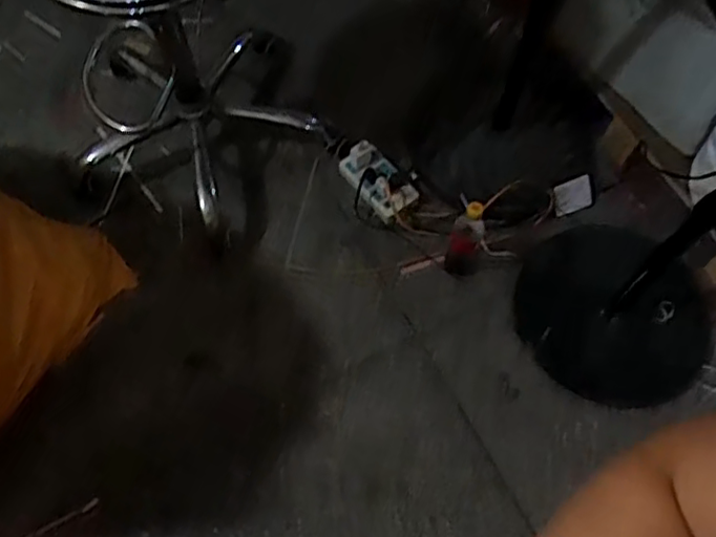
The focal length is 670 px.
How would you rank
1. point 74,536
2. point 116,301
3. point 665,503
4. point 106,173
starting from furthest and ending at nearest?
point 106,173
point 116,301
point 74,536
point 665,503

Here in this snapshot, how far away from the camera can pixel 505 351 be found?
1.419 meters

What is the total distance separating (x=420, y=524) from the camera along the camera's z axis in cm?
126.0

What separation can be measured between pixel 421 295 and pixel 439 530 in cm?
48.2

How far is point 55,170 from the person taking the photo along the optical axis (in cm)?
154.1

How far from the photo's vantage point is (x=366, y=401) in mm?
1324

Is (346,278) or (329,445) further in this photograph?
(346,278)

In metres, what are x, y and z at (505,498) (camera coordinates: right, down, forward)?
(0.280, 0.438, 1.267)

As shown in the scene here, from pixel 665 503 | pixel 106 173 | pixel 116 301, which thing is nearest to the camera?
pixel 665 503

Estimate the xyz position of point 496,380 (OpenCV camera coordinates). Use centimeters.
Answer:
(28.7, 23.2, 138.5)

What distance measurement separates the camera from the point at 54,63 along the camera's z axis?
1863 millimetres

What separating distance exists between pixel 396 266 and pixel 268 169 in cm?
38.2

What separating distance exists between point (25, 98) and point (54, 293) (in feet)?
2.555

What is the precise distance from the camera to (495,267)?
4.995 ft

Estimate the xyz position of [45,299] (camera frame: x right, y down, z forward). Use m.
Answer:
(-0.631, 0.063, 1.347)

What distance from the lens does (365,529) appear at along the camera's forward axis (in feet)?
4.132

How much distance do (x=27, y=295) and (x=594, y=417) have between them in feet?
3.770

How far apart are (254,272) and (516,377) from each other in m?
0.644

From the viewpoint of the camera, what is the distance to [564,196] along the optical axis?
1.546m

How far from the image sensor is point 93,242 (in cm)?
150.4

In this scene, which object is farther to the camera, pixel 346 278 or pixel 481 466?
pixel 346 278

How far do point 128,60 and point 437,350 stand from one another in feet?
3.374

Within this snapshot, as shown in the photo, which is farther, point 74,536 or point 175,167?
point 175,167
